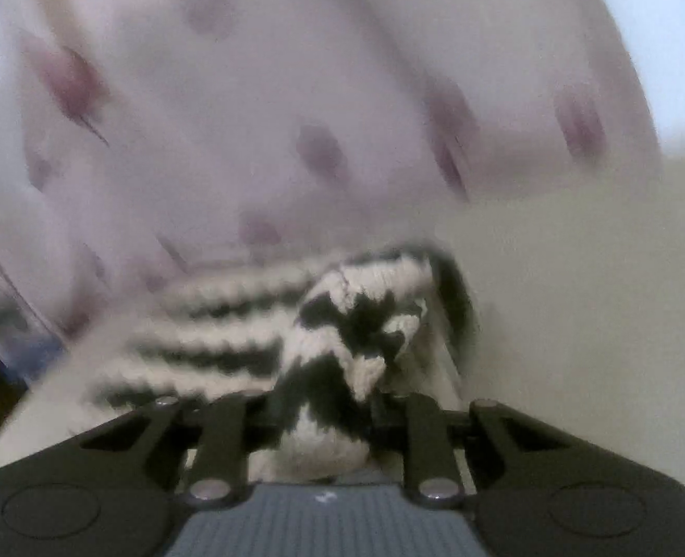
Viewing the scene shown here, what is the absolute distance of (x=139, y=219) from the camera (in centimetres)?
51.5

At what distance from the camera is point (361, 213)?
440mm

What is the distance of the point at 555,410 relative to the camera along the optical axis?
0.150 metres

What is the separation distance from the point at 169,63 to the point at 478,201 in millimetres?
380

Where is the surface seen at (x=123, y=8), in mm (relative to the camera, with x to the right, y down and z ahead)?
(-262, -329, 331)

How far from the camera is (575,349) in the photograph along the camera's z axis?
0.172m

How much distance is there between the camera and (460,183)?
38.9cm

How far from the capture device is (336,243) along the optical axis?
0.437m

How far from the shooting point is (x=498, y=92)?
303 millimetres

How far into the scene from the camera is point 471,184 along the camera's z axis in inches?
14.91

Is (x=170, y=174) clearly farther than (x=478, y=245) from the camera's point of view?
Yes

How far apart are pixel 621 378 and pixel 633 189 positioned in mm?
203

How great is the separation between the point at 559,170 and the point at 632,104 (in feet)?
0.365

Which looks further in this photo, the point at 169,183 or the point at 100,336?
the point at 100,336

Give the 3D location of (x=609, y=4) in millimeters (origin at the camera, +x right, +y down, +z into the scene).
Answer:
(248, -252, 226)

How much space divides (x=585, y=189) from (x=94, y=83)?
1.827 feet

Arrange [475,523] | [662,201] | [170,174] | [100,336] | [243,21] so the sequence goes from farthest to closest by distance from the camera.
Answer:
1. [100,336]
2. [170,174]
3. [243,21]
4. [662,201]
5. [475,523]

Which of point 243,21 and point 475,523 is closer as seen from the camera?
point 475,523

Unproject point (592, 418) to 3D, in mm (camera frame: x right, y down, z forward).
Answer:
(109, 60, 136)

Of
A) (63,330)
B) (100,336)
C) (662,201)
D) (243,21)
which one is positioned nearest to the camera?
(662,201)

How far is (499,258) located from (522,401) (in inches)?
5.24

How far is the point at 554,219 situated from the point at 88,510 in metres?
0.326

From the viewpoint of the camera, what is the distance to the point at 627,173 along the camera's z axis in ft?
0.915
